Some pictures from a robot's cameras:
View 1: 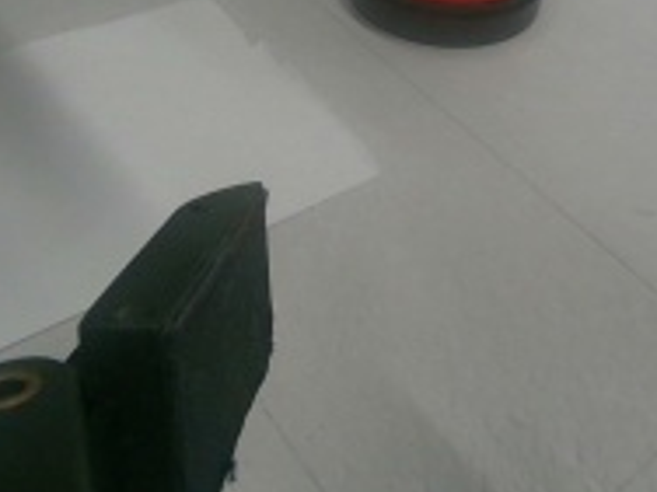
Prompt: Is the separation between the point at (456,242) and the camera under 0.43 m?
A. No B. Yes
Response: B

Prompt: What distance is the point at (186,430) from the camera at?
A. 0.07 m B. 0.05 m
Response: A

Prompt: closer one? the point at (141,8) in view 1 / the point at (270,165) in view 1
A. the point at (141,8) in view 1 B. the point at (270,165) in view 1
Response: B

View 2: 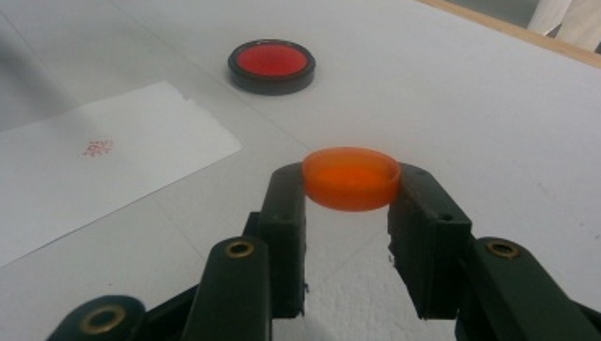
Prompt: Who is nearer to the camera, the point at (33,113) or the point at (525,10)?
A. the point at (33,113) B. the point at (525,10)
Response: A

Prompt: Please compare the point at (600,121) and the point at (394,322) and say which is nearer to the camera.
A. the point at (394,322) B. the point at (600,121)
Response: A

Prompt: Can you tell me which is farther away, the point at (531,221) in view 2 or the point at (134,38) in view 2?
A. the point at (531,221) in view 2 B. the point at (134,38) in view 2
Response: B

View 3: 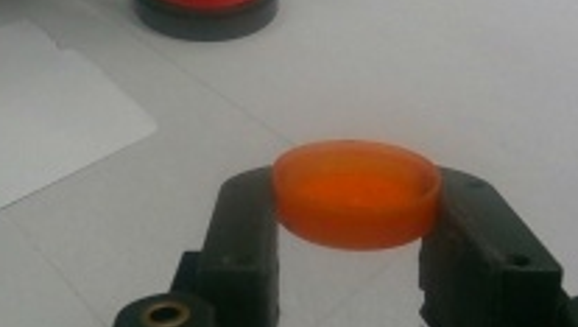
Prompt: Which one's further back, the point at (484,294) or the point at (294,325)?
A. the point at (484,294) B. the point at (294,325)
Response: B

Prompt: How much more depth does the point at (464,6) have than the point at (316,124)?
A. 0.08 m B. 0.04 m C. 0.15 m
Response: A

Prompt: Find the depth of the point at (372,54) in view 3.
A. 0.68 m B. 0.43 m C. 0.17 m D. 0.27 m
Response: D

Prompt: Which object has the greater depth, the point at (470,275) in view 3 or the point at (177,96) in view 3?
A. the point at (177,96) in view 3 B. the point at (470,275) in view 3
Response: A

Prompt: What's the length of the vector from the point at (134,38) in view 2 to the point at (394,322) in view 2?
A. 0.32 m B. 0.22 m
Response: A

